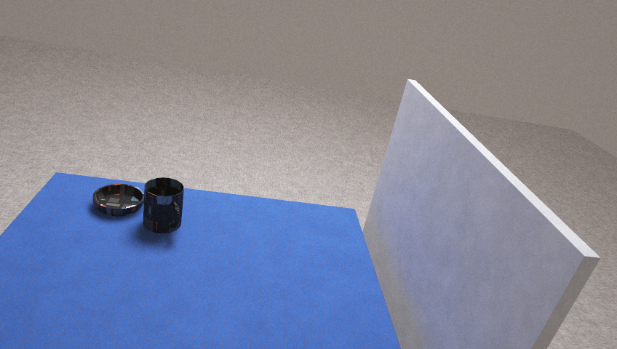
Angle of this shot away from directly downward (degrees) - 64°
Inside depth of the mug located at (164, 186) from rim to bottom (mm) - 90 millimetres
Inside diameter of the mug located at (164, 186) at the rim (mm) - 79 millimetres
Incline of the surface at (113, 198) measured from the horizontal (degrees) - 0°
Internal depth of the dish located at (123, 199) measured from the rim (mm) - 21 millimetres
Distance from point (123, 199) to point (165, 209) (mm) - 167 millimetres
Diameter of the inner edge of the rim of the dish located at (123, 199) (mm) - 99 millimetres
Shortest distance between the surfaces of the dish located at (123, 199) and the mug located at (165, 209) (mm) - 22 millimetres
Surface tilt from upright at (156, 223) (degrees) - 0°
